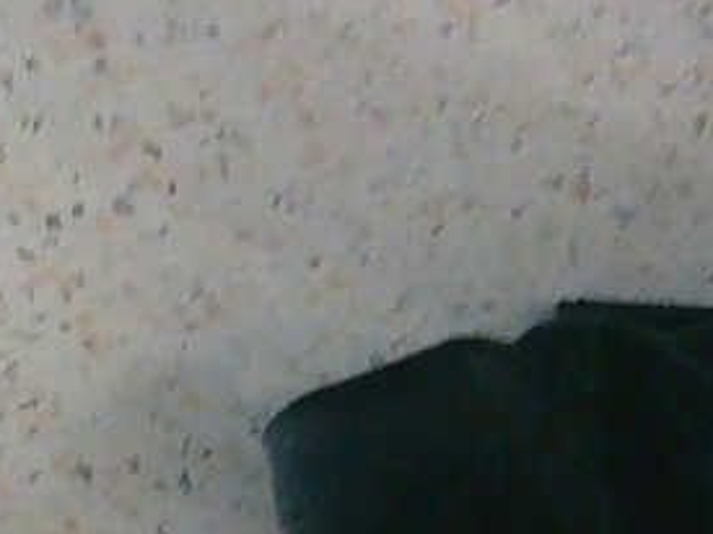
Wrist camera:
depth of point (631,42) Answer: ~20.3 centimetres
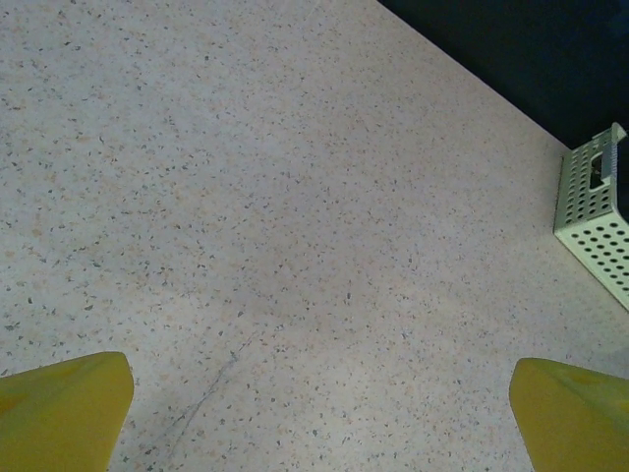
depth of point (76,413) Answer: ~7.5 centimetres
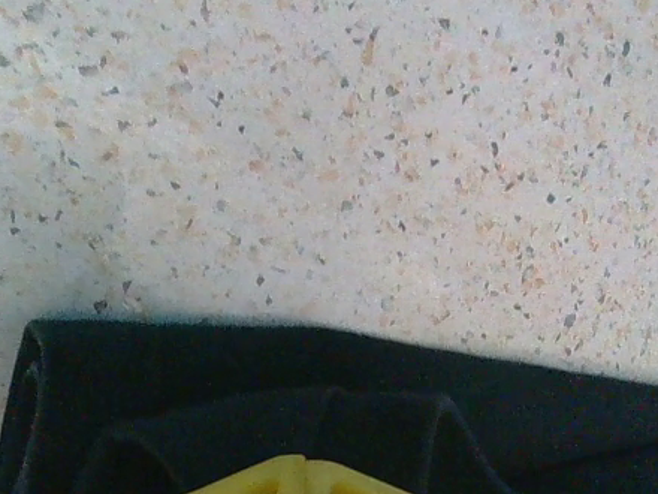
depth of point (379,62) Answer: ~14.7 centimetres
